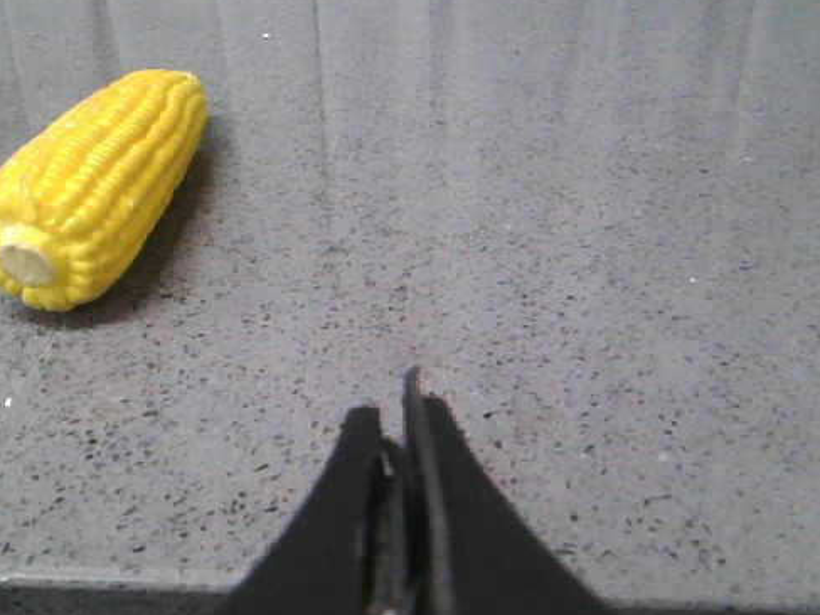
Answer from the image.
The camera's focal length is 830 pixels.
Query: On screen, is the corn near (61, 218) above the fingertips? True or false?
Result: True.
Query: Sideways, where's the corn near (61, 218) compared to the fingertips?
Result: Left: 0.102 m.
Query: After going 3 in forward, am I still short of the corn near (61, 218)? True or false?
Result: True.
